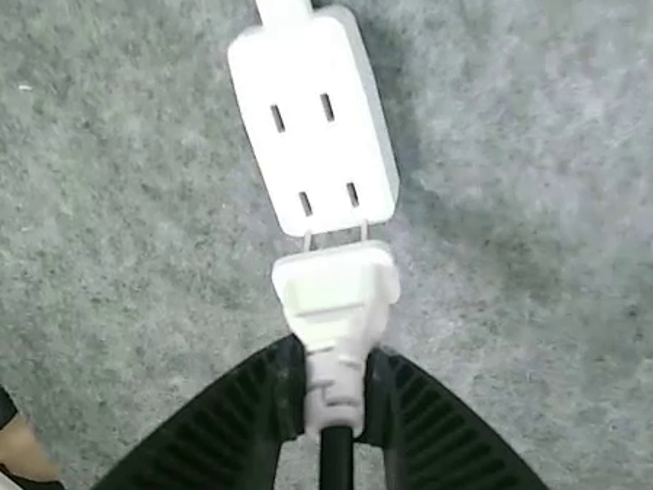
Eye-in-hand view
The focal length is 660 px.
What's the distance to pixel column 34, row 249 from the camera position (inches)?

8.2

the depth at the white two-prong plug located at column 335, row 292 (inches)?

5.4

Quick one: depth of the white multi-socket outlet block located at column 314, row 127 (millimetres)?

159

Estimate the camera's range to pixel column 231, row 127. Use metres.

0.185

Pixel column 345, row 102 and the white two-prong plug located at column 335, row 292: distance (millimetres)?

48

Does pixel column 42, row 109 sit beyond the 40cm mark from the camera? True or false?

False

